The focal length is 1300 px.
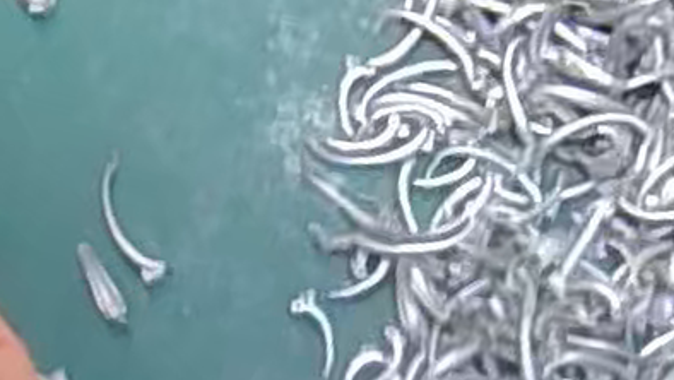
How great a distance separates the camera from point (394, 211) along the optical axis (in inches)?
12.70

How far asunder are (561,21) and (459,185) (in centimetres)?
4.8

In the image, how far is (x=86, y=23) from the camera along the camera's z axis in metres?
0.332

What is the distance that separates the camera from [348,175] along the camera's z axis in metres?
0.327

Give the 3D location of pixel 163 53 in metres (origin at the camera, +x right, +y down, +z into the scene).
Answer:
(-0.045, -0.035, 0.333)

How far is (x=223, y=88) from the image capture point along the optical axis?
332 millimetres

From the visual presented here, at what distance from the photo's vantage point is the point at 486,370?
30.7 cm

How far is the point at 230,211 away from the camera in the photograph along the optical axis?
0.321 meters

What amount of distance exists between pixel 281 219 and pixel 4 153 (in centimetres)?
7.2

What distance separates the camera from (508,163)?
1.068 ft

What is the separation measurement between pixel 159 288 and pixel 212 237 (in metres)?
0.018

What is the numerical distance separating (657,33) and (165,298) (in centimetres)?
13.5

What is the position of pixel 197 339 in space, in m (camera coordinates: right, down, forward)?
(-0.033, 0.036, 0.312)

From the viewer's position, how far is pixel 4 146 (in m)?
0.323

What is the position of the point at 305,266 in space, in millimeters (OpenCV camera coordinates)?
(-8, 18, 318)

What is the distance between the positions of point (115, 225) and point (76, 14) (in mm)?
58

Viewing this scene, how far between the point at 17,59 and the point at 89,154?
0.105ft

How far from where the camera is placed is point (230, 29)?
0.336 m
